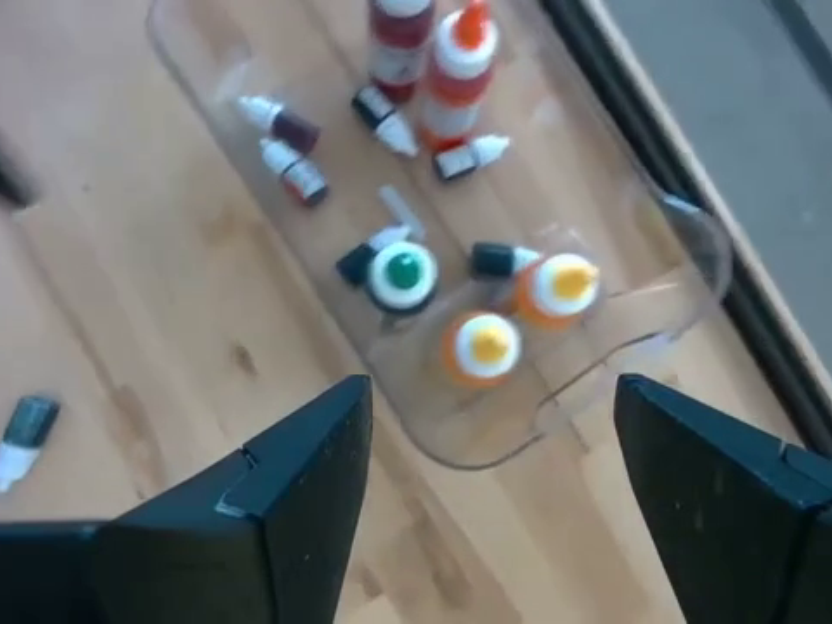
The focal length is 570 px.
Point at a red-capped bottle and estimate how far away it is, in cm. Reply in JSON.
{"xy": [465, 44], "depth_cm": 25.9}
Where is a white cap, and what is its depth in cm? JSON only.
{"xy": [257, 106], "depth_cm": 34.2}
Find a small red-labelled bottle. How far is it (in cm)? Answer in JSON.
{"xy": [411, 44], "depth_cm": 29.4}
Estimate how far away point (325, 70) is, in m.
0.35
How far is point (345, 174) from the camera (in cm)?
34.5
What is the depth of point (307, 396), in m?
0.33
